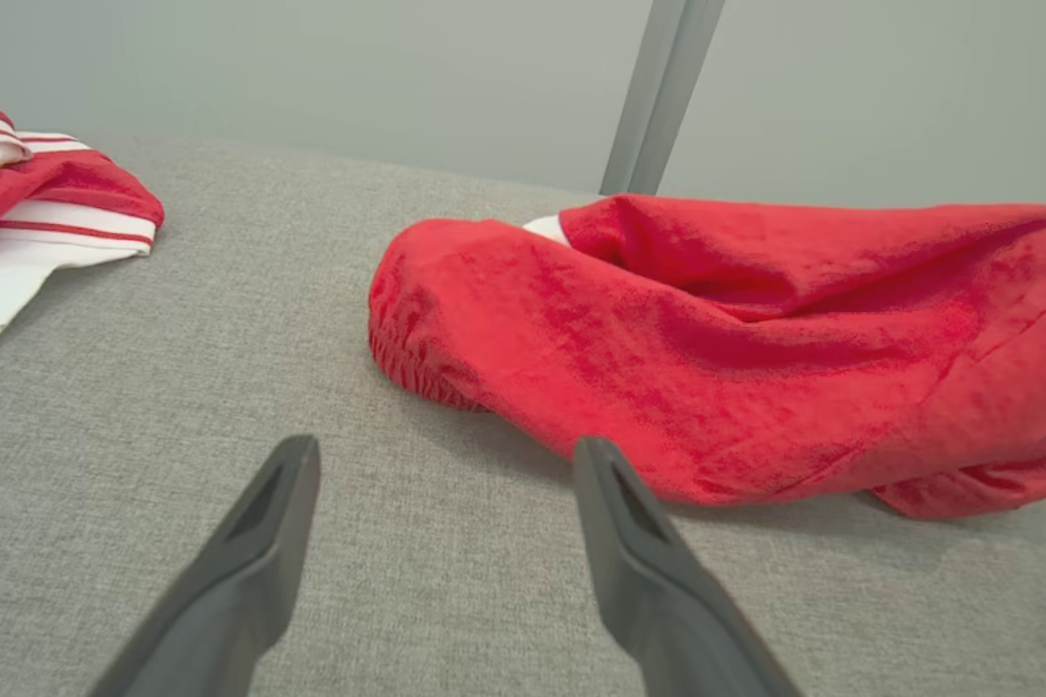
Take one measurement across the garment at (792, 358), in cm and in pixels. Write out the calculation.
Real span ≈ 9.1 cm
Edge pixels: (789, 500), (797, 206)
Span in pixels = sqrt((797 - 789)^2 + (500 - 206)^2) = 294 px
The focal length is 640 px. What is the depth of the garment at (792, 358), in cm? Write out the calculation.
Distance = focal length * real span / span in pixels = 640 * 9.1 / 294 = 19.8 cm
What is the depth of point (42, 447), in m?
0.197
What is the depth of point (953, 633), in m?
0.183
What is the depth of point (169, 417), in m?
0.211
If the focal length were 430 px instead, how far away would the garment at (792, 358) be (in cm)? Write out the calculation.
Distance = focal length * real span / span in pixels = 430 * 9.1 / 294 = 13.3 cm
